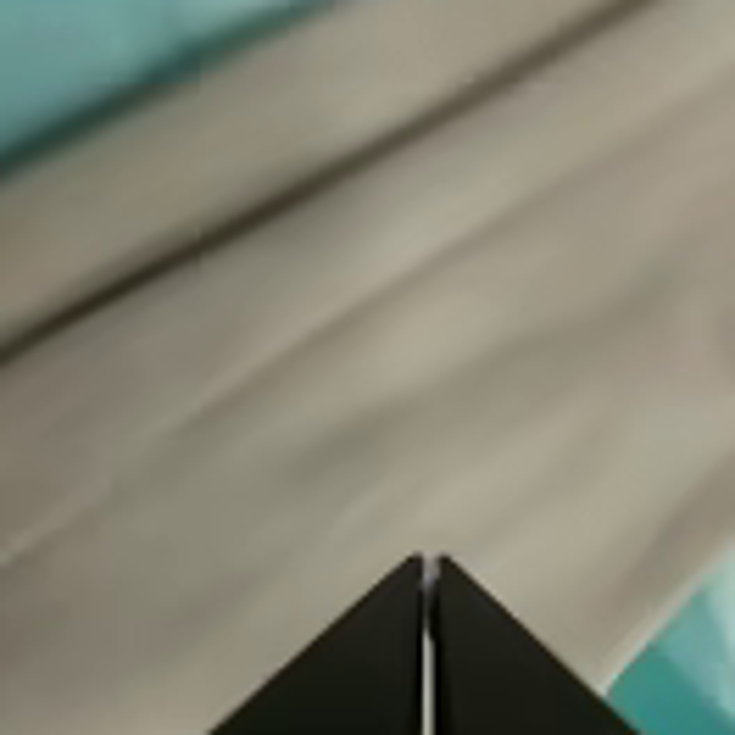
Input: How far is pixel x=13, y=2 from where the picture was taken?
a. 210 mm b. 120 mm c. 366 mm
Output: a. 210 mm
Input: Am I right that pixel x=670, y=659 is closer to the camera than pixel x=30, y=13, or not?
a. Yes b. No
Output: b. No
Input: Tell me the distance from the viewpoint to pixel x=47, y=86.
a. 136 mm b. 215 mm
Output: b. 215 mm
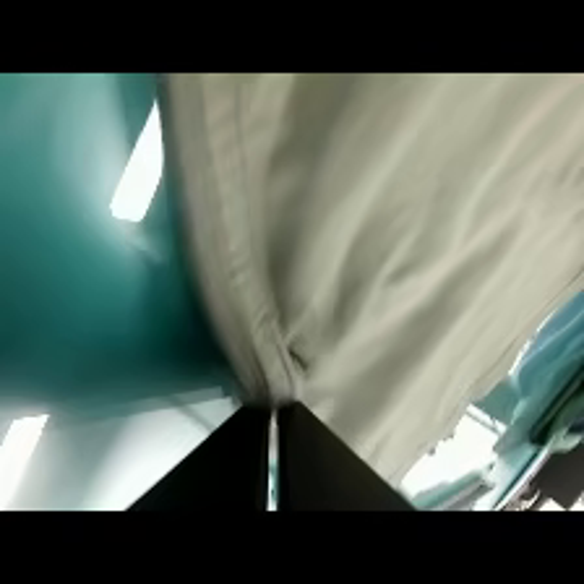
Input: How far is pixel x=19, y=410 from where the picture was taken?
a. 120 mm b. 222 mm c. 65 mm d. 410 mm
Output: a. 120 mm
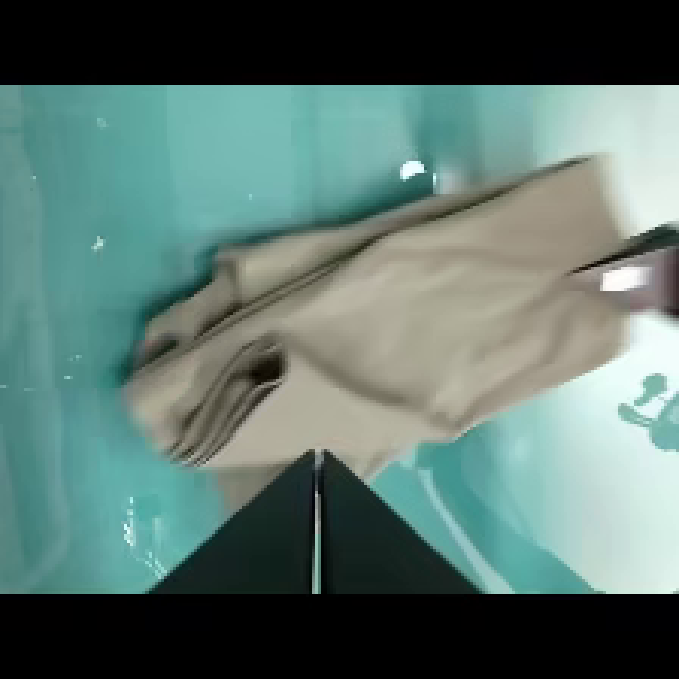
Input: How far is pixel x=56, y=240 from where the picture was taken?
a. 178 mm b. 379 mm
Output: b. 379 mm
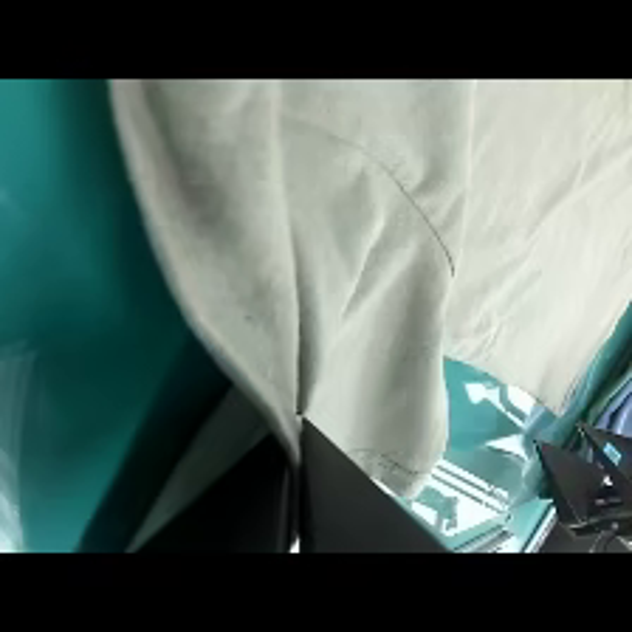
Input: How far is pixel x=32, y=159 from where the picture was taken?
a. 72 mm b. 118 mm
Output: b. 118 mm
